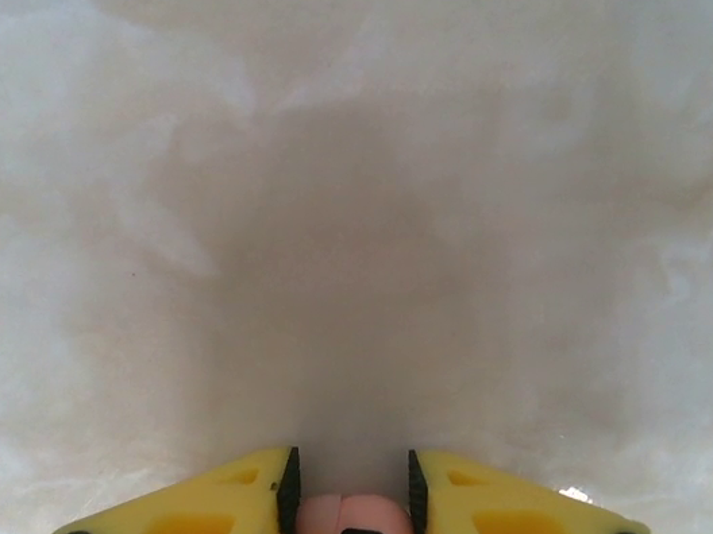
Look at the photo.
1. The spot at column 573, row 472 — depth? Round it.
Roughly 9cm.
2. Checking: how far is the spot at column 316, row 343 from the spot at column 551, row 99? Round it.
Roughly 5cm.
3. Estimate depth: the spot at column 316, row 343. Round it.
Roughly 9cm.
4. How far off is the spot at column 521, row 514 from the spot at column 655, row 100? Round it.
Roughly 7cm.
